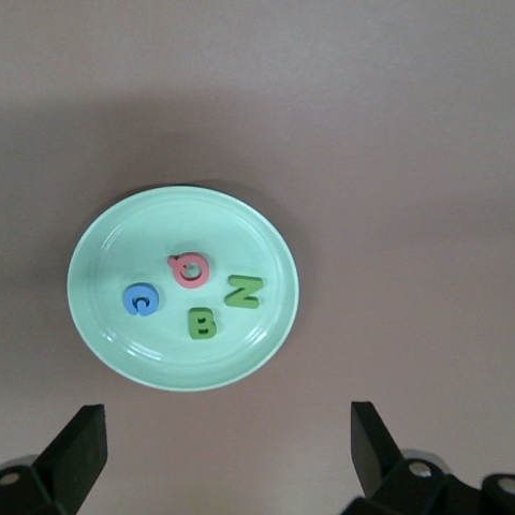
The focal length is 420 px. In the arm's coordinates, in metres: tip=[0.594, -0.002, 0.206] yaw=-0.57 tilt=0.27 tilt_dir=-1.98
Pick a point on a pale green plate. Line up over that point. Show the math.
Pale green plate: at (220, 219)
Going straight down, the gripper lands at: (229, 236)
Error right in the image ≈ -0.007 m
Error up in the image ≈ 0.015 m
Image right, in the arm's axes = (cos(yaw), sin(yaw)) = (cos(-0.57), sin(-0.57)) = (0.842, -0.540)
Image up, in the arm's axes = (-sin(yaw), cos(yaw)) = (0.540, 0.842)
Move = error right × image right + error up × image up = -0.007 × (0.842, -0.540) + 0.015 × (0.540, 0.842) = (0.002, 0.016) m
Target = tip + move = (0.594, -0.002) + (0.002, 0.016) = (0.596, 0.014) m
Length of the move = √(0.002² + 0.016²) = 0.016 m
Lined up before the move (within 0.02 m)? 0.016 < 0.02, so yes
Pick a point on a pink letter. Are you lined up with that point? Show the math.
Pink letter: at (189, 270)
Going straight down, the gripper lands at: (229, 236)
Error right in the image ≈ -0.037 m
Error up in the image ≈ -0.032 m
Image right, in the arm's axes = (cos(yaw), sin(yaw)) = (cos(-0.57), sin(-0.57)) = (0.842, -0.540)
Image up, in the arm's axes = (-sin(yaw), cos(yaw)) = (0.540, 0.842)
Move = error right × image right + error up × image up = -0.037 × (0.842, -0.540) + (-0.032) × (0.540, 0.842) = (-0.048, -0.007) m
Target = tip + move = (0.594, -0.002) + (-0.048, -0.007) = (0.546, -0.009) m
Length of the move = √((-0.048)² + (-0.007)²) = 0.049 m
Lined up (within 0.02 m)? 0.049 ≥ 0.02, so no
